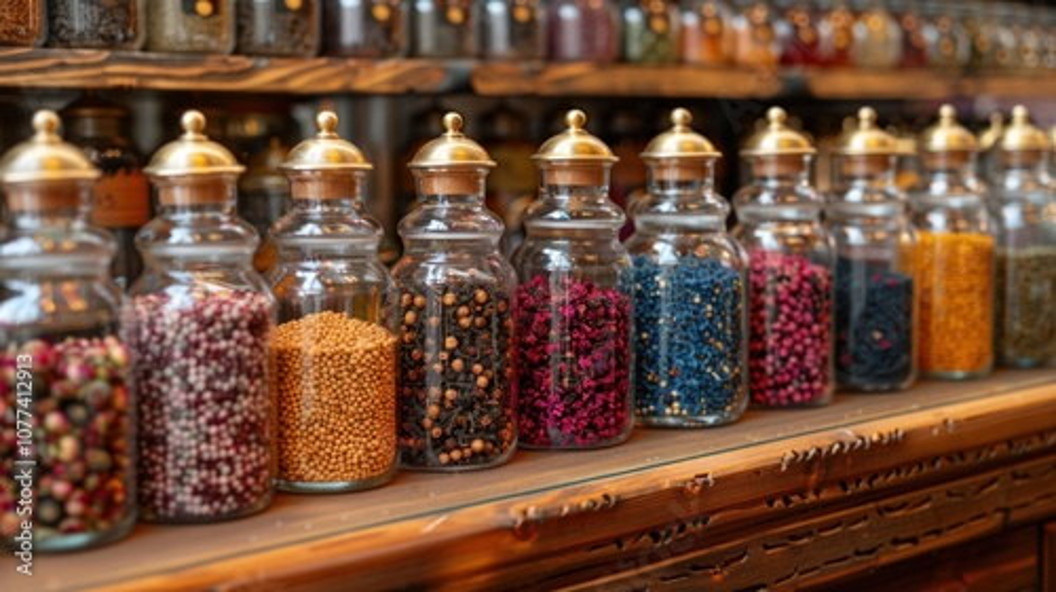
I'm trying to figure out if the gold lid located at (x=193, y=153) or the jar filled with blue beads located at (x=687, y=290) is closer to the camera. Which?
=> the gold lid
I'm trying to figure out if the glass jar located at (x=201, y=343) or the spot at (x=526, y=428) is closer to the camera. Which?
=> the glass jar located at (x=201, y=343)
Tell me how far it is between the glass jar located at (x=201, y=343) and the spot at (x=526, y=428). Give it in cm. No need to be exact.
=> about 25 cm
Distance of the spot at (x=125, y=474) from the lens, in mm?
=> about 1017 mm
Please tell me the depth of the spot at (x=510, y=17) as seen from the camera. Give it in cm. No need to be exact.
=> about 161 cm
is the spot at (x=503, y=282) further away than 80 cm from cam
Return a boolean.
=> true
